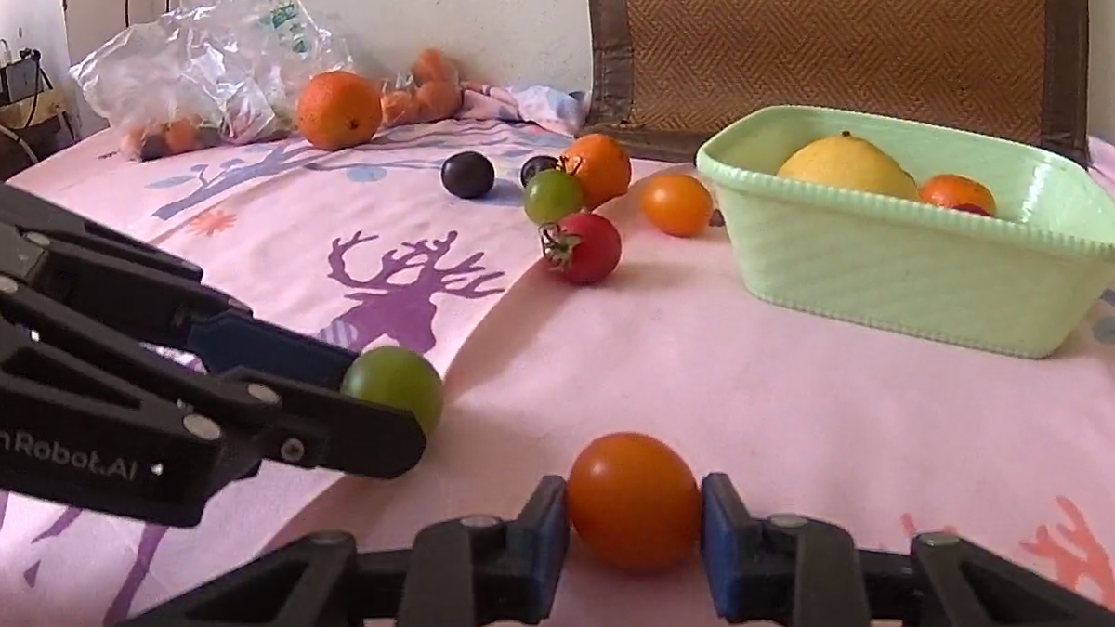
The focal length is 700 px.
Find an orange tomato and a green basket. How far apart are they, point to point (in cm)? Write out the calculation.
Orange tomato: at (634, 497), depth ≈ 13.2 cm
Green basket: at (1010, 283), depth ≈ 21.2 cm
Gap across the image ≈ 13.8 cm
Depth gap = 21.2 - 13.2 = 8.0 cm
Straight-line distance = √(gap across the image² + depth gap²) = √(13.8² + 8.0²) = 16.0 cm
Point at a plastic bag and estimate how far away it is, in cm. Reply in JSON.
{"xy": [220, 70], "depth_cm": 52.3}
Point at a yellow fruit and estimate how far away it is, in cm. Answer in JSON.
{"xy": [845, 162], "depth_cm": 23.8}
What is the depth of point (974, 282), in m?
0.218
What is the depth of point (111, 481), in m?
0.089
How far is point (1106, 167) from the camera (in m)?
0.408
